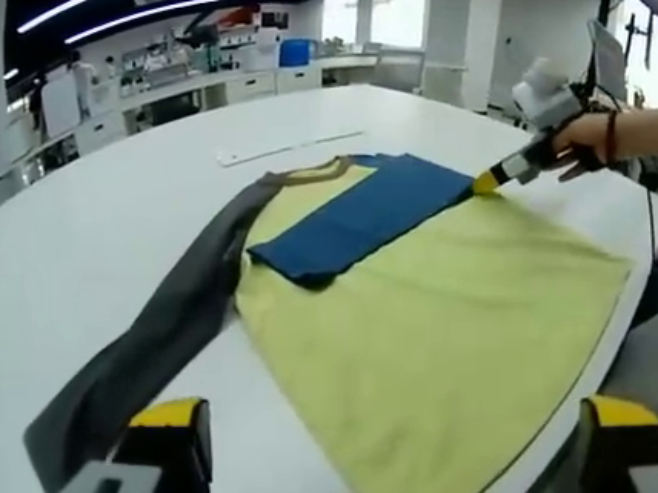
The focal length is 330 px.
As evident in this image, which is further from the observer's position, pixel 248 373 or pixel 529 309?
pixel 529 309

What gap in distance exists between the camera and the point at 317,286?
27.8 cm

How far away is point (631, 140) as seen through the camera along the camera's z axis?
0.220 m

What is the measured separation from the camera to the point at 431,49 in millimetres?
4078

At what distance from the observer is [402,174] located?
0.452 m

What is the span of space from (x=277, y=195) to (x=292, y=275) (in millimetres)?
166

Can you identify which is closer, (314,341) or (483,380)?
(483,380)

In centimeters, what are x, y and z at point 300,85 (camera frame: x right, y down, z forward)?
(-28.1, -131.6, 243.6)

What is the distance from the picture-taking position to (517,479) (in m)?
0.129

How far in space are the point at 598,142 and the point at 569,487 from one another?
338 millimetres

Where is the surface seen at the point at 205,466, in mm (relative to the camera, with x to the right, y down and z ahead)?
(-43, 67, 81)

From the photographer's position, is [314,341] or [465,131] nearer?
[314,341]

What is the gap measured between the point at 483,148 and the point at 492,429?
568mm

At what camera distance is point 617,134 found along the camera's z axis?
231mm

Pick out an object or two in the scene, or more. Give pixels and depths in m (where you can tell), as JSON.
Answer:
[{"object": "thin pale strip", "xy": [288, 146], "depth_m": 0.596}, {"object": "big white table", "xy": [69, 252]}, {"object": "garment", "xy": [454, 329], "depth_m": 0.229}]

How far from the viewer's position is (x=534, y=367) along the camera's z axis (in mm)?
190

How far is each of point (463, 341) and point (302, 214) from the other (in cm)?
23.2

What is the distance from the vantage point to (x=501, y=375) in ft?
0.625
